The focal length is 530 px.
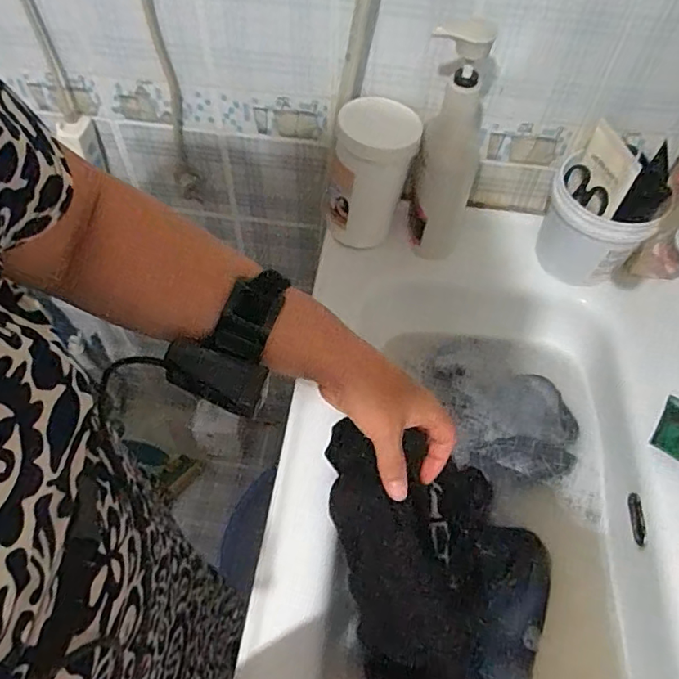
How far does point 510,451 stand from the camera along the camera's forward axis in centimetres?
63.5

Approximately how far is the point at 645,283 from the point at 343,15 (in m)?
0.476

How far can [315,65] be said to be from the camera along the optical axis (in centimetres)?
63.2

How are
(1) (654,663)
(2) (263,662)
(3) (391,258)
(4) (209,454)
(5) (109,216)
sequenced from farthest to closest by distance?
(4) (209,454)
(3) (391,258)
(1) (654,663)
(2) (263,662)
(5) (109,216)

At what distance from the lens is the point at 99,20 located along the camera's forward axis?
62.2 centimetres

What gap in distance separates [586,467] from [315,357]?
0.407 metres

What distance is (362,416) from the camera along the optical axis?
38.3cm

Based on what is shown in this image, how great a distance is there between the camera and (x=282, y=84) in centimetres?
65.7

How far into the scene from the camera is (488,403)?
66.8 centimetres

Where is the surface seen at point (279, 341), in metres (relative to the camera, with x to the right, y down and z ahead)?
(-0.042, 0.001, 0.369)

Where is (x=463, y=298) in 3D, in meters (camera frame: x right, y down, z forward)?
(0.165, -0.055, 0.709)

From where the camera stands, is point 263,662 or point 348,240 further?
point 348,240

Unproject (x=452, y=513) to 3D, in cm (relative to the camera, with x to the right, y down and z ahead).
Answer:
(12.5, 19.2, 58.9)

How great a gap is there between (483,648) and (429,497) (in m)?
0.148

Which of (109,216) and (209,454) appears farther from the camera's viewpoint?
(209,454)

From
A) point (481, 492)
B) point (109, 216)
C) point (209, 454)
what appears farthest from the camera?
point (209, 454)

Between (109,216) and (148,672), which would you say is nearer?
(109,216)

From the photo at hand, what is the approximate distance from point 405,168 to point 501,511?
395mm

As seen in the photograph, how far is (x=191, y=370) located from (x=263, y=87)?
45.1 cm

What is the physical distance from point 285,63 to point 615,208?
1.341ft

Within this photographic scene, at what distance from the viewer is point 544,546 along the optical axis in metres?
0.575

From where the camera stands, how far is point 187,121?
718 millimetres

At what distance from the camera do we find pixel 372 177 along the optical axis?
604 millimetres
